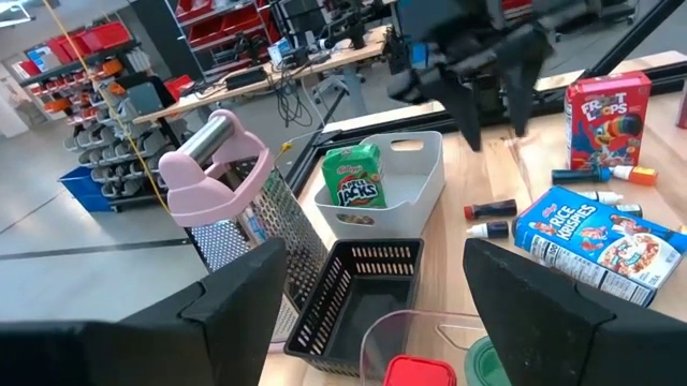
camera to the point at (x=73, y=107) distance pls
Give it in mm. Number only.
2783
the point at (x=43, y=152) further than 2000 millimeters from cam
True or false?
True.
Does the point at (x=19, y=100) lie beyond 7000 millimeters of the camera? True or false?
False.
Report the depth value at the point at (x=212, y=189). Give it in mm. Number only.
300
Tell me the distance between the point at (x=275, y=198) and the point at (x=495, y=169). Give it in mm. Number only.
361
